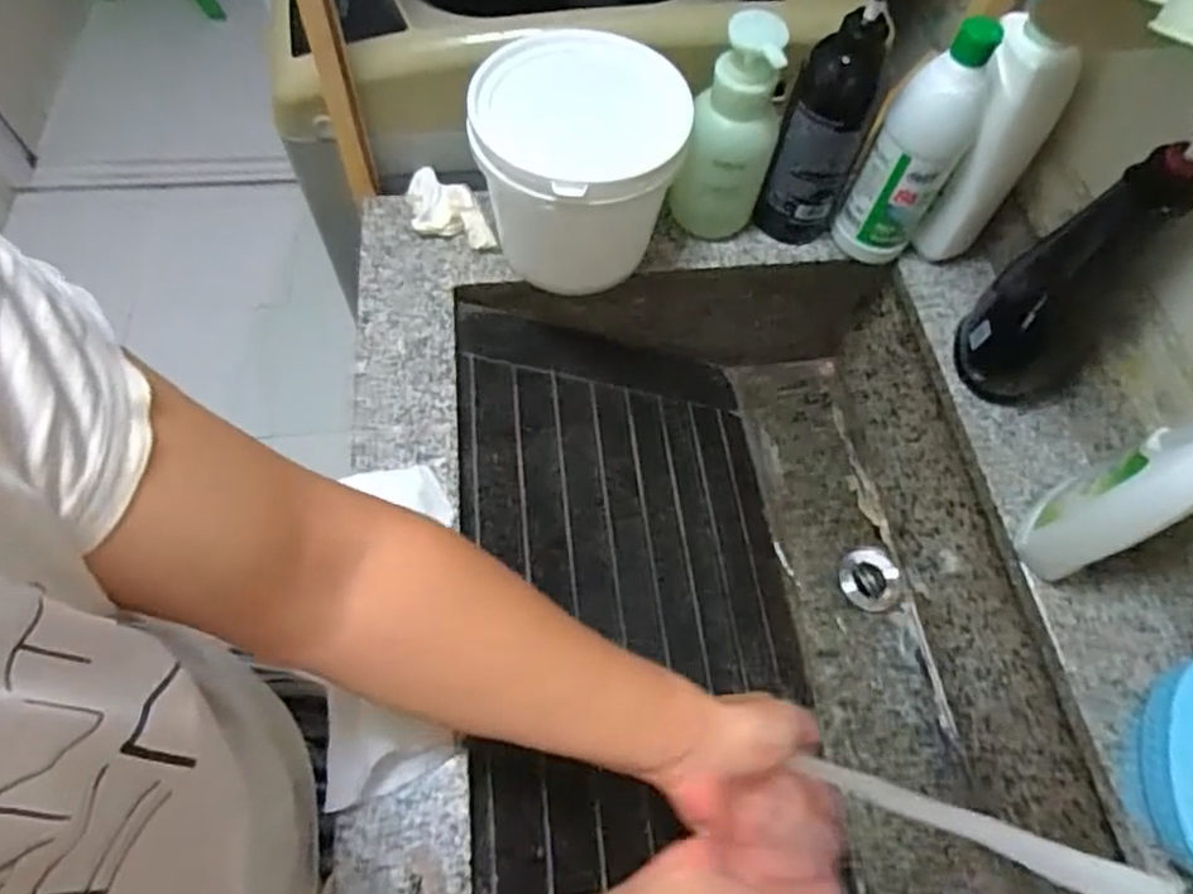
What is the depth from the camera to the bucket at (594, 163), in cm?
61.0
